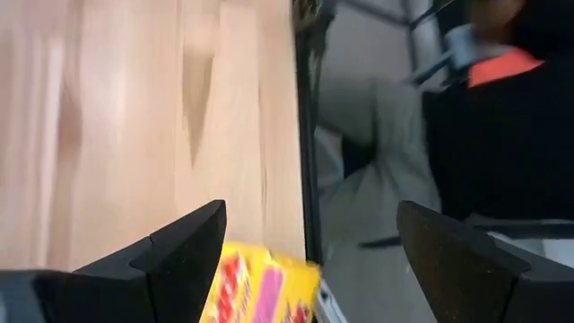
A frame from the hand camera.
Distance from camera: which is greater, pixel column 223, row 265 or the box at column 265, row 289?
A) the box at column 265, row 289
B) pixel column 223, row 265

B

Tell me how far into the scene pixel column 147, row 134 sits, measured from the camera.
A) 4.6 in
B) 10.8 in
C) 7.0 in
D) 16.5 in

B

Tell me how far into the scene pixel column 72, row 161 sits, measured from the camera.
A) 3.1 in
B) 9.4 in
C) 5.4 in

B

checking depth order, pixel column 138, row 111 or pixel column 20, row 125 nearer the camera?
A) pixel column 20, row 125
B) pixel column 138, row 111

A

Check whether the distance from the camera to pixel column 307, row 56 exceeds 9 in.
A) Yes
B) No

A

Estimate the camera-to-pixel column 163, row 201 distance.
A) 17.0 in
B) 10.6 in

B

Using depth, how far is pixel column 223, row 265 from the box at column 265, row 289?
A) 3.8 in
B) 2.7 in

B

